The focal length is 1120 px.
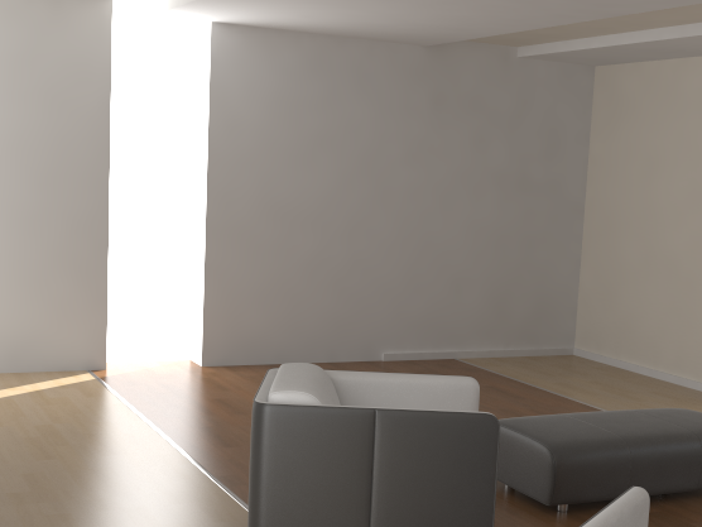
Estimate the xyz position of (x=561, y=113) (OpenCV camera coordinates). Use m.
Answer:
(1.79, -1.28, 9.53)

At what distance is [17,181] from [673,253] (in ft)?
16.0

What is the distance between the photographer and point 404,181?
898 centimetres

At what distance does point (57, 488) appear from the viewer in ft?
17.0

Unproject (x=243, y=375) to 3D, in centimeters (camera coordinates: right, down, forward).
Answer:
(-78, 81, 813)

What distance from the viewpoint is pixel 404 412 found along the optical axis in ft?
13.3

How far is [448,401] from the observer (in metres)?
4.77

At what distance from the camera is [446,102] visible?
9.06 metres

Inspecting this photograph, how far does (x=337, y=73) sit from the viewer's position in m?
8.66

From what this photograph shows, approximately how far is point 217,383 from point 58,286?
1304 millimetres

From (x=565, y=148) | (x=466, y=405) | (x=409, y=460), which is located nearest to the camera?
(x=409, y=460)

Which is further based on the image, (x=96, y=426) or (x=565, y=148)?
(x=565, y=148)

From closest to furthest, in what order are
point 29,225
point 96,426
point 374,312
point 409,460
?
point 409,460 < point 96,426 < point 29,225 < point 374,312

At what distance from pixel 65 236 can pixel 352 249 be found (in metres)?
2.19

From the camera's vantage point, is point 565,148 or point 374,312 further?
point 565,148

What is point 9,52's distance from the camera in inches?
303

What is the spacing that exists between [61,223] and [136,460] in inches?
107

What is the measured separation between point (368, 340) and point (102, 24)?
309 centimetres

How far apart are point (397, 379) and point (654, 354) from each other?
465 cm

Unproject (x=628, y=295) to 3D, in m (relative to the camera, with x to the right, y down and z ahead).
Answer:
(2.30, 0.26, 9.16)

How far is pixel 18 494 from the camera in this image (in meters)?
5.05

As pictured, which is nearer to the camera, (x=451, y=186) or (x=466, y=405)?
(x=466, y=405)

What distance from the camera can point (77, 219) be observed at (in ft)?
26.1
